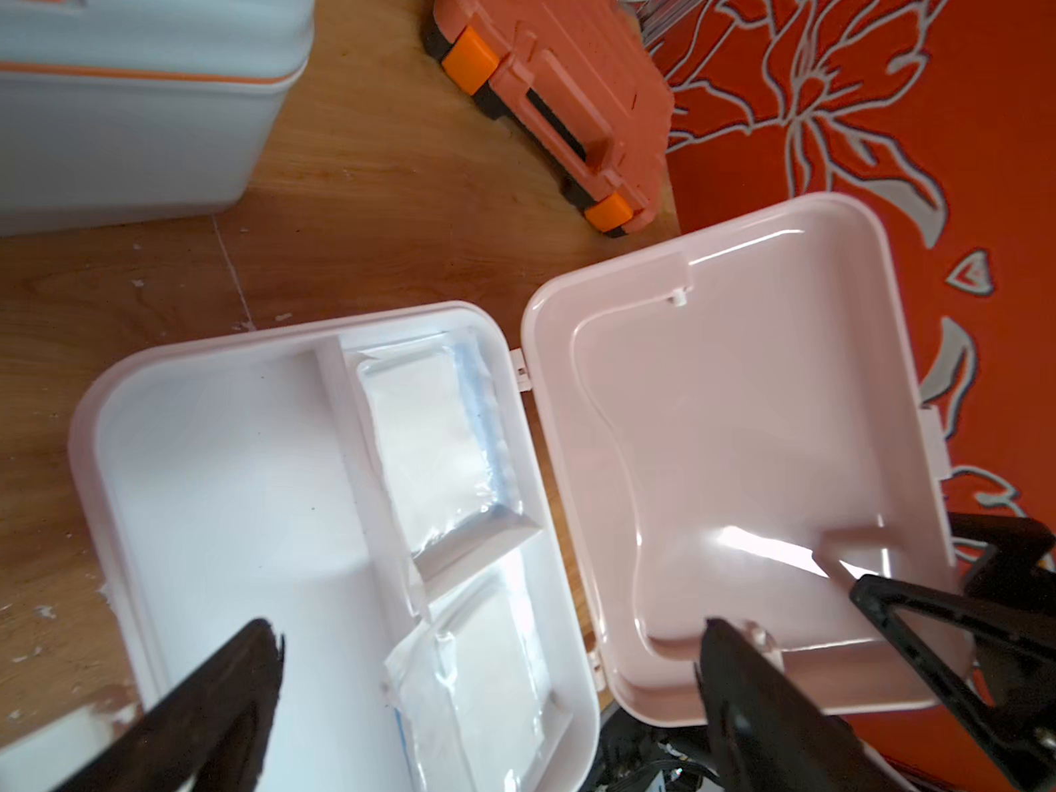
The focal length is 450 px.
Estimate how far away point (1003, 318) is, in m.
0.449
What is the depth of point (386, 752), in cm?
17.7
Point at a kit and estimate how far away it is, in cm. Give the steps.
Pixel: (233, 484)
Opposite edges: (120, 629), (941, 437)
Size in pixels = sqrt((941 - 120)^2 + (629 - 437)^2) = 843 px
Actual size: about 31.4 cm
Distance from the camera = focal length * actual size / size in pixels = 450 * 31.4 / 843 = 16.8 cm
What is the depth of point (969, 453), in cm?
48.3
